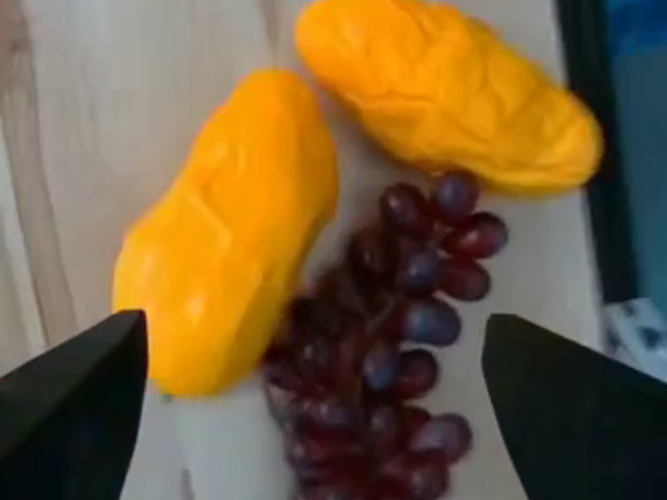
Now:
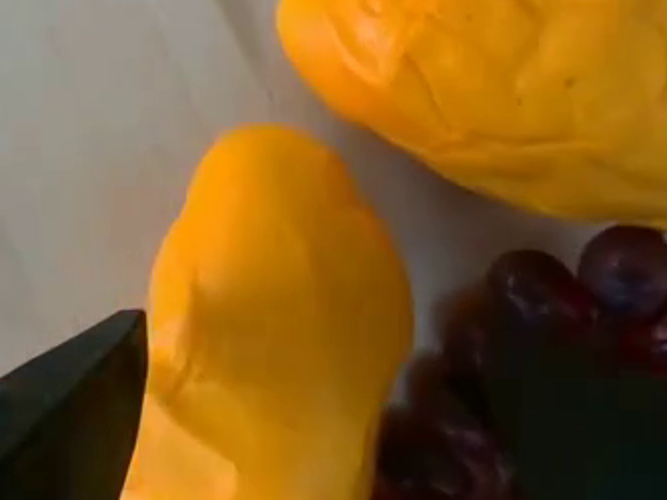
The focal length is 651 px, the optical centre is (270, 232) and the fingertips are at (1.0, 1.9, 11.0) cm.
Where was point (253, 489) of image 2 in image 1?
[238, 247]
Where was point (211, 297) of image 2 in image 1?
[241, 141]
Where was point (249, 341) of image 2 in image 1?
[255, 167]
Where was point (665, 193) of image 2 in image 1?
[477, 142]
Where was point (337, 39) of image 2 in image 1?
[331, 31]
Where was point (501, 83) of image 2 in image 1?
[408, 66]
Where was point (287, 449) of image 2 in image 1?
[266, 221]
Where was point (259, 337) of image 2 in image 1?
[261, 167]
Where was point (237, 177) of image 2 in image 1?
[263, 89]
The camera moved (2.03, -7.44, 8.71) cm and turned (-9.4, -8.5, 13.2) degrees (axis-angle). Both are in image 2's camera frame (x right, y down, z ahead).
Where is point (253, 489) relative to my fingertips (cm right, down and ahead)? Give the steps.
In image 1: (238, 247)
Lens distortion: small
Without the rotation = (238, 247) rotated by (9.4, 8.5, -13.2) degrees = (326, 136)
Shift in y = 136 - 489 = -353 px
Pixels from centre = 136 - 232 = -96 px
Depth = (focal length * move down - pixels from centre * move ahead) / shift = (651 * (-7.44) - (-96) * 8.71) / (-353) = (-4843.44 - (-836.16)) / (-353) = -4007.28 / (-353) = 11.4 cm
Right of the camera = (x - centre x) * depth / focal length = (253 - 270) * 11.4 / 651 = -0.3 cm
Down from the camera = (y - centre y) * depth / focal length = (489 - 232) * 11.4 / 651 = 4.5 cm
Offset = (right, down, depth) - fingertips = (-0.3, 4.5, 11.4) - (1.0, 1.9, 11.0) = (-1.3, 2.6, 0.4) cm
Would the fingertips close on that exact spot? no
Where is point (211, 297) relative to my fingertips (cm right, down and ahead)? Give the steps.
In image 1: (241, 141)
Lens distortion: small
Without the rotation = (241, 141) rotated by (9.4, 8.5, -13.2) degrees = (304, 27)
Shift in y = 27 - 297 = -270 px
Pixels from centre = 27 - 232 = -205 px
Depth = (focal length * move down - pixels from centre * move ahead) / shift = (651 * (-7.44) - (-205) * 8.71) / (-270) = (-4843.44 - (-1785.55)) / (-270) = -3057.89 / (-270) = 11.3 cm
Right of the camera = (x - centre x) * depth / focal length = (211 - 270) * 11.3 / 651 = -1.0 cm
Down from the camera = (y - centre y) * depth / focal length = (297 - 232) * 11.3 / 651 = 1.1 cm
Offset = (right, down, depth) - fingertips = (-1.0, 1.1, 11.3) - (1.0, 1.9, 11.0) = (-2.0, -0.8, 0.3) cm
Would the fingertips close on that exact spot? maybe
